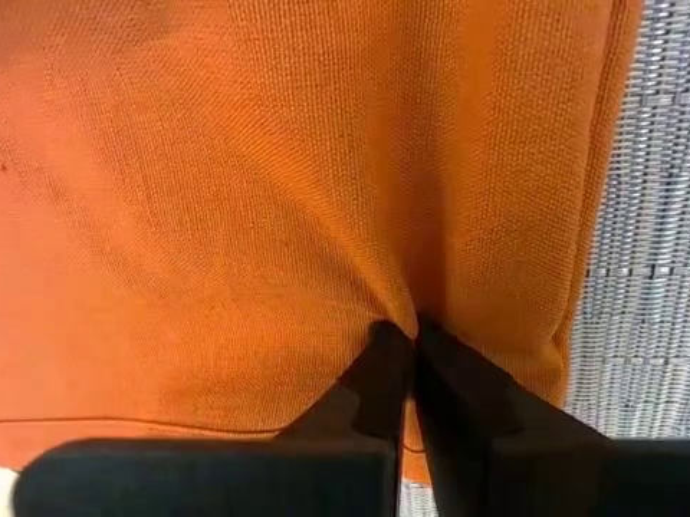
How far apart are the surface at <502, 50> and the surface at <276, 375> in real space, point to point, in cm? 9.0 cm
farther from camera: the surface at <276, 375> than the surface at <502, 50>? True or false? true
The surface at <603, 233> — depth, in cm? 9.5 cm
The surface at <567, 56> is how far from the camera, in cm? 7.8 cm
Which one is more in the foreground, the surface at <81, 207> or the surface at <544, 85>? the surface at <544, 85>
